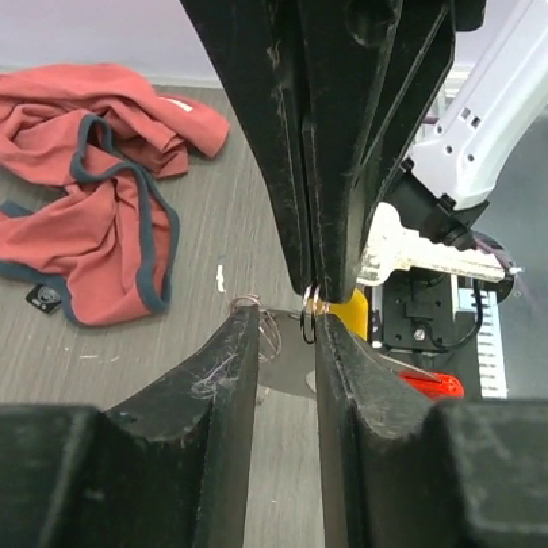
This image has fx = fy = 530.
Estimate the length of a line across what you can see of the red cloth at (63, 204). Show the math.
Actual span: about 26.4 cm
Edges: (36, 282), (114, 65)
Span in pixels = sqrt((114 - 36)^2 + (282 - 65)^2) = 231 px
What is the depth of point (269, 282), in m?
0.554
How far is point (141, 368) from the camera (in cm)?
50.8
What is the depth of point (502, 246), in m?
0.574
